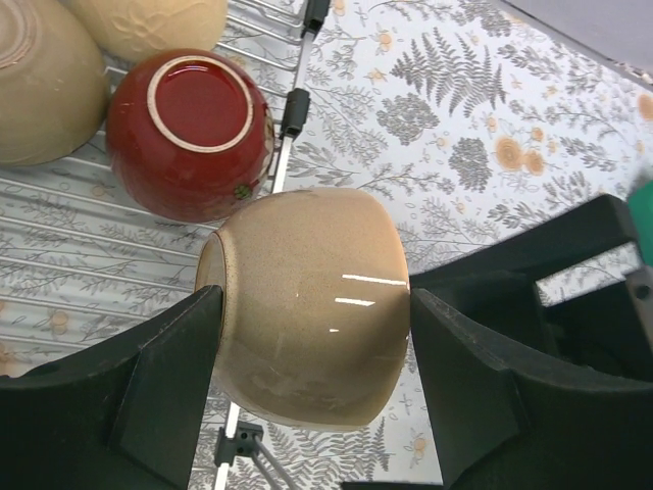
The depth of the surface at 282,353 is 14.0 centimeters.
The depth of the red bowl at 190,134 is 22.6 centimeters.
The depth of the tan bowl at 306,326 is 13.7 centimeters.
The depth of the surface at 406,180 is 40.5 centimeters.
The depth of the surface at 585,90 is 52.3 centimeters.
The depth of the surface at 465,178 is 43.4 centimeters.
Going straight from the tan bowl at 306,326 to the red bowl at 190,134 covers 14.4 centimeters.
